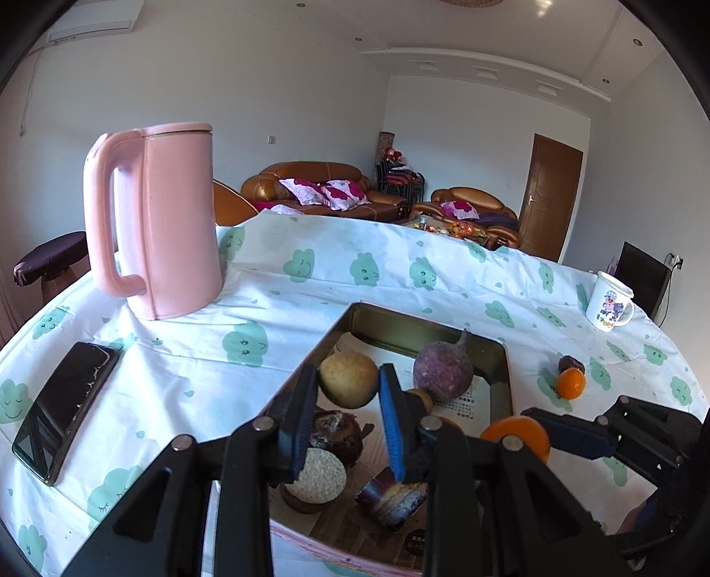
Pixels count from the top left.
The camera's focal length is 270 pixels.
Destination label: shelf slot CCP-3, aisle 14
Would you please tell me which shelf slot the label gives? Shelf slot CCP-3
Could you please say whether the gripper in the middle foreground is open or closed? Closed around an object
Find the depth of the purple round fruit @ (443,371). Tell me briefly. Around 19.1 cm.
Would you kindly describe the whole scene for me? A cloth-covered table stands in a living room, with a pink kettle, a dark phone, a white mug and a tray of assorted round items on it. Brown sofas with pink and white cushions and a brown door can be seen in the background. Black robot gripper parts reach in from the bottom and the right.
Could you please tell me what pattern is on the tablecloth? The white tablecloth is printed with green cloud-like shapes, some of which have little faces.
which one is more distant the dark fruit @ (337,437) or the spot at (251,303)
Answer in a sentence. The spot at (251,303) is the more distant one.
